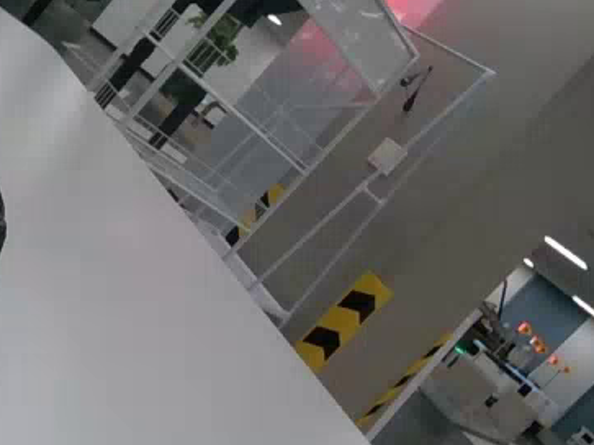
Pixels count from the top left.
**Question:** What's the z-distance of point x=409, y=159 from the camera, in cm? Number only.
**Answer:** 248.9

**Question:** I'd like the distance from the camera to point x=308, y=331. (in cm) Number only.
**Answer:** 244.2

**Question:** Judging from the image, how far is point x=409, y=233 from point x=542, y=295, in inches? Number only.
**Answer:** 320.4

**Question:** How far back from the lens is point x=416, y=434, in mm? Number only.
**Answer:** 4846

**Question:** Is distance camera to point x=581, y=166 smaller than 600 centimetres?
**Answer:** yes

